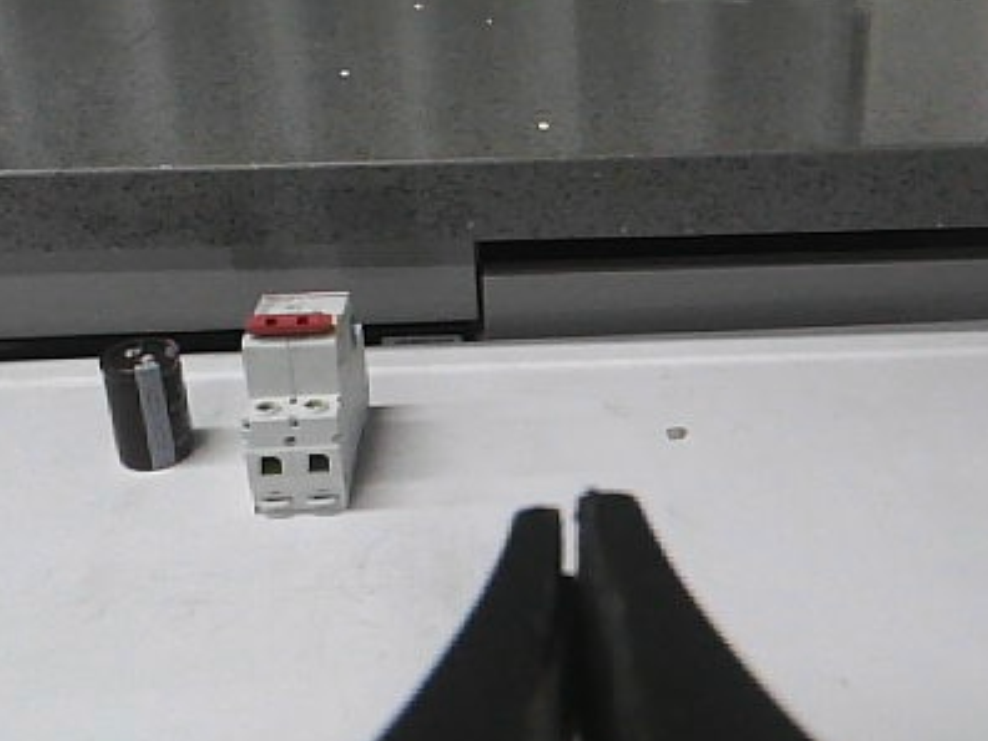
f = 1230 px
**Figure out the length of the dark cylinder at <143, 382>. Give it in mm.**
51 mm

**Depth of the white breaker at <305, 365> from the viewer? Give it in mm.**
450 mm

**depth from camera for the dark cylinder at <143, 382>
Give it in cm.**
47.8 cm

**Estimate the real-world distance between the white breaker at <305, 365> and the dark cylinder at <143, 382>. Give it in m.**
0.074 m

